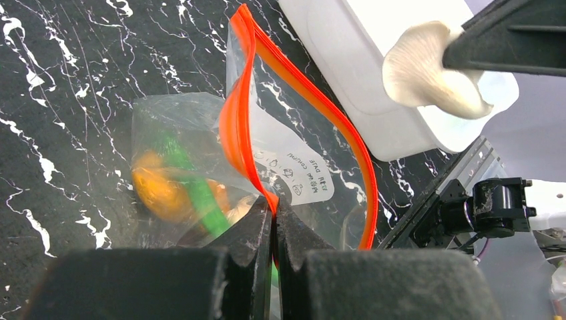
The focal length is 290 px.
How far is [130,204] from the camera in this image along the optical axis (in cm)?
33.2

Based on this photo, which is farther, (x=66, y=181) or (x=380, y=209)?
(x=380, y=209)

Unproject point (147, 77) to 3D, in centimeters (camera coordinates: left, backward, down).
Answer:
(17.6, -38.7, -11.6)

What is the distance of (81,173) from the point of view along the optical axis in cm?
32.0

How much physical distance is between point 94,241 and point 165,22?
0.318 meters

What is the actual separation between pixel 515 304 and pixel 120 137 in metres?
0.770

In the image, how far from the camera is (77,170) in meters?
0.319

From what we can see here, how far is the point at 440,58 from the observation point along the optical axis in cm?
17.2

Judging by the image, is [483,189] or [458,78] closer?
[458,78]

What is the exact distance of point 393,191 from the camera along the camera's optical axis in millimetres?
519

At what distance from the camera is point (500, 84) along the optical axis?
20.95 inches

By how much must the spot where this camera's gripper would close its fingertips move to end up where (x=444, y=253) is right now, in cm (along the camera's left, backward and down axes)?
(-2.3, 11.3, -0.7)

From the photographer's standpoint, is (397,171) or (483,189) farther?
(397,171)

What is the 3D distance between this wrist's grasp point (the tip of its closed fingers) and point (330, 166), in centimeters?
33.6

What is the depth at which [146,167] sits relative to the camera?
1.118 feet

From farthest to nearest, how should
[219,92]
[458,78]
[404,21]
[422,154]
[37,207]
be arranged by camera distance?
[404,21]
[422,154]
[219,92]
[37,207]
[458,78]

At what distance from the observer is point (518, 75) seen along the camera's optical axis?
0.591 m

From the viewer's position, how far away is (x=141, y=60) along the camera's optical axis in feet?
1.281

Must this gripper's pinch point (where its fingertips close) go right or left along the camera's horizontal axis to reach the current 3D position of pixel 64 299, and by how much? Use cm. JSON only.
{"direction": "left", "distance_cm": 2.1}

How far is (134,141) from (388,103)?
1.166 ft

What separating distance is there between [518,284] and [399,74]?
663mm

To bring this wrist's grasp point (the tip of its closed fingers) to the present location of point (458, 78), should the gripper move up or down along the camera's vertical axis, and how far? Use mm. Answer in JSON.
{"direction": "up", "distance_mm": 70}

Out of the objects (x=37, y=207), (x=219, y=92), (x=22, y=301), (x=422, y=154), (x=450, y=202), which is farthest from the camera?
(x=422, y=154)

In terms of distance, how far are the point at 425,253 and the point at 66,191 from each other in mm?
370

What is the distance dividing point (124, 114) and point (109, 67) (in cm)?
6.7

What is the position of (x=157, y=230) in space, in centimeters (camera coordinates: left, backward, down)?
(14.1, -33.6, 7.9)

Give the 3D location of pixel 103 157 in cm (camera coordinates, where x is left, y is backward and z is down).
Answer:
(20.4, -33.4, -0.6)
